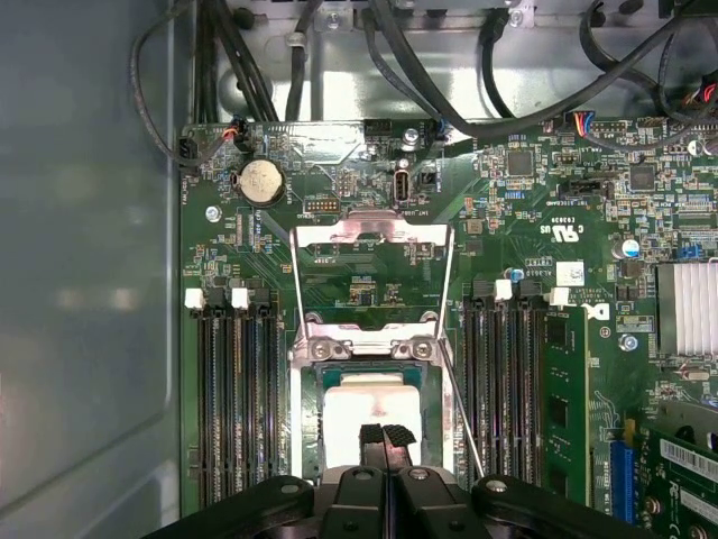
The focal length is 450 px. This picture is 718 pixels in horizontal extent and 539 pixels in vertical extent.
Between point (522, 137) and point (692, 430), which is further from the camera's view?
point (522, 137)

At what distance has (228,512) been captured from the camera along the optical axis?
0.094 metres

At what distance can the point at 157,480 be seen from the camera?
0.630ft

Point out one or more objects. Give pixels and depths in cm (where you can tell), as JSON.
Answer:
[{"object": "socket", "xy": [332, 376], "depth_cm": 20.3}, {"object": "cover", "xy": [371, 227]}, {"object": "chip", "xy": [371, 407], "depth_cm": 19.9}]

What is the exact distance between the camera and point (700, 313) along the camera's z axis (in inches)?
7.71

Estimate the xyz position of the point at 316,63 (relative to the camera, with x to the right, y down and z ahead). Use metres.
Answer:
(-0.020, -0.109, 0.229)

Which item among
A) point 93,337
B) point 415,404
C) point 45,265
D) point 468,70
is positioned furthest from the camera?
point 468,70

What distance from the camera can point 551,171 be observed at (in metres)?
0.211

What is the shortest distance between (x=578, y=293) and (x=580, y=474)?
0.080 meters

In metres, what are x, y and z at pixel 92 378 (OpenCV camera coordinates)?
(-0.088, 0.035, 0.147)

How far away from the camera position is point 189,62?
0.226 metres

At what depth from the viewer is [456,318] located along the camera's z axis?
0.209 metres

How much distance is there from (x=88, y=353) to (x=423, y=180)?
0.490 ft

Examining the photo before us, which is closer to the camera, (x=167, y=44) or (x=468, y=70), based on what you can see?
(x=167, y=44)

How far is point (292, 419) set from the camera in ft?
0.678

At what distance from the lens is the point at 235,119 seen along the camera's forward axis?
0.195 metres

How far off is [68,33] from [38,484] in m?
0.134

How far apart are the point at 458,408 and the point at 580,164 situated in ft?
0.424
